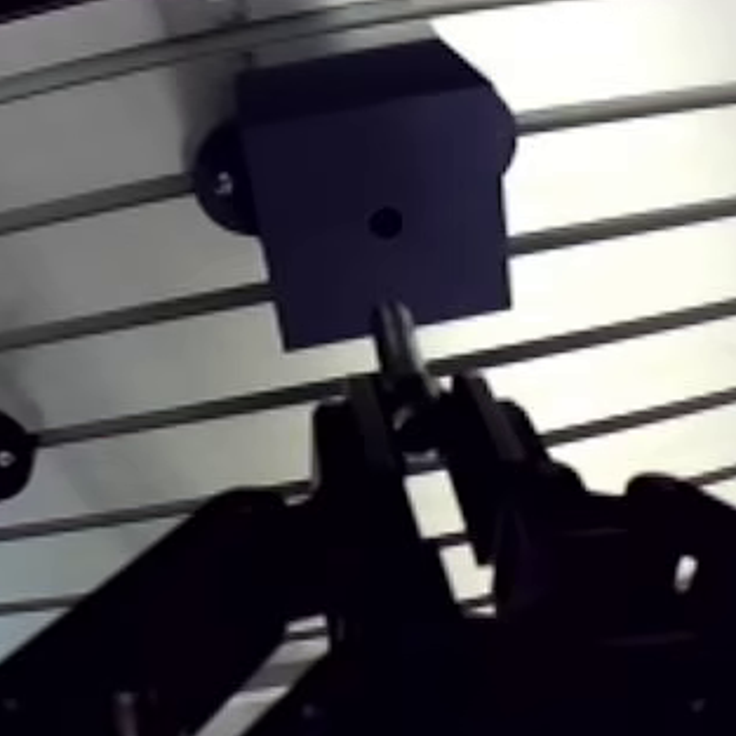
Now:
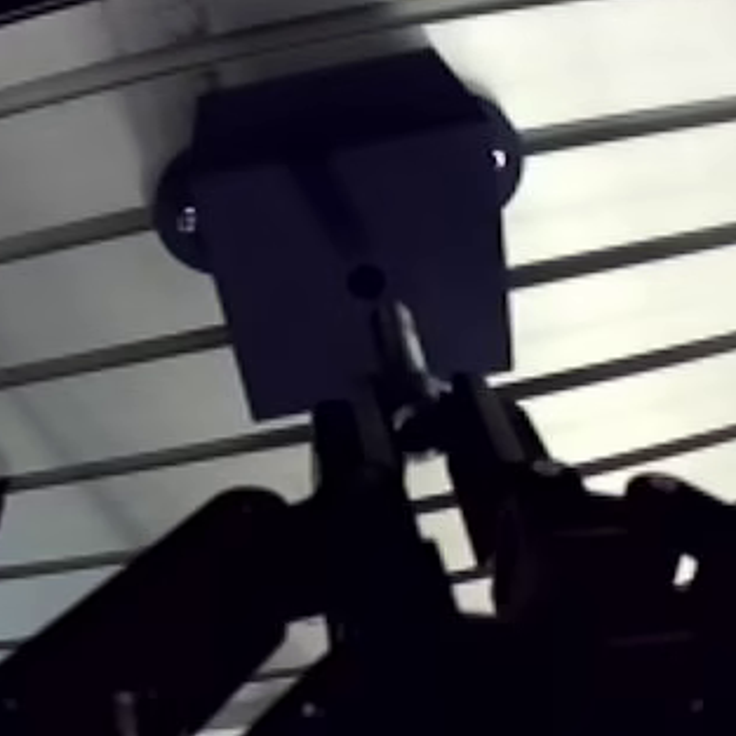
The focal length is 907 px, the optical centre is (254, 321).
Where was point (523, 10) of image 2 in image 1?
[519, 7]
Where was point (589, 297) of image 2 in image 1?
[576, 267]
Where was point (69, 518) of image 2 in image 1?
[102, 471]
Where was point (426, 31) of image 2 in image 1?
[434, 24]
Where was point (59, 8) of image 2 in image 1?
out of view
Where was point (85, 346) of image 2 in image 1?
[122, 304]
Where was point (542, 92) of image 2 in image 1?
[535, 80]
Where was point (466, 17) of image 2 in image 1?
[470, 12]
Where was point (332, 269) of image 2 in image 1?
[360, 214]
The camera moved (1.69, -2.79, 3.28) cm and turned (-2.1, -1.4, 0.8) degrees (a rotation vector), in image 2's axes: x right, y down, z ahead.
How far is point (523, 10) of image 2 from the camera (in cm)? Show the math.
Match in image 1: (519, 7)
Lens distortion: too large to triangulate
Depth ~ 25.8 cm
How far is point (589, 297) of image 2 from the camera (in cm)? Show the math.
Match in image 1: (576, 267)
Lens distortion: too large to triangulate
Depth ~ 31.4 cm
